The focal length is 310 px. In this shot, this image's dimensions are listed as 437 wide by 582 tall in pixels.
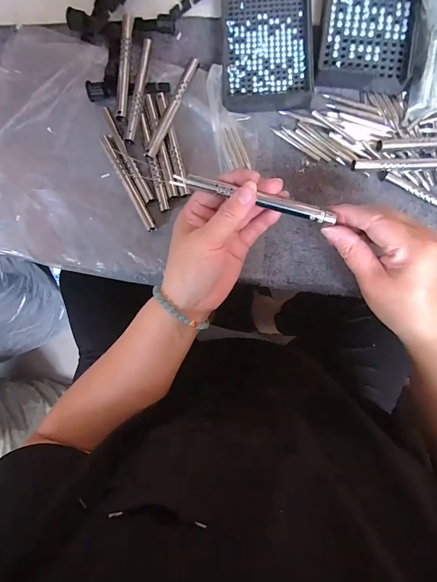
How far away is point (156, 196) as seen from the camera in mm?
319

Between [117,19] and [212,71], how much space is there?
12.6 cm

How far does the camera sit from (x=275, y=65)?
31.3cm

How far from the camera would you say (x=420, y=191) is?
313mm

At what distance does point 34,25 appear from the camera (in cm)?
33.6

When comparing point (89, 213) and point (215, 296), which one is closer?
point (215, 296)

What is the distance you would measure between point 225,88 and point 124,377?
29.6 cm

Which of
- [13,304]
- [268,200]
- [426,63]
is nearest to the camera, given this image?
[268,200]

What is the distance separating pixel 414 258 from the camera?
0.213 m

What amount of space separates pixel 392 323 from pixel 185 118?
282 millimetres

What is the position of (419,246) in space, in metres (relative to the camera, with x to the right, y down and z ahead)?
(0.136, -0.030, 0.211)

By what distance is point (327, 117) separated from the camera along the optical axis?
31.6 cm

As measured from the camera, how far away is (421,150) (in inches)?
12.47

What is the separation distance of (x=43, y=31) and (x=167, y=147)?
0.192 meters

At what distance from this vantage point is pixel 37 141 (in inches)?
12.86

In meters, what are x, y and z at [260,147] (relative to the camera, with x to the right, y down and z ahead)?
(0.043, -0.149, 0.324)

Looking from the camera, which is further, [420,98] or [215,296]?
[420,98]

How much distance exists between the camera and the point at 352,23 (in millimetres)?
310

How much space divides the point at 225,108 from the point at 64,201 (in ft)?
0.632

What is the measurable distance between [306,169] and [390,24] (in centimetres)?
16.0

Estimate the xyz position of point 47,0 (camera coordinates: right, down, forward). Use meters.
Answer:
(-0.187, -0.318, 0.339)

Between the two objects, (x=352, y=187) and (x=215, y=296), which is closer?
(x=215, y=296)

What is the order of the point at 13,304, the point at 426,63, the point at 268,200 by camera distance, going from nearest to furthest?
the point at 268,200
the point at 426,63
the point at 13,304
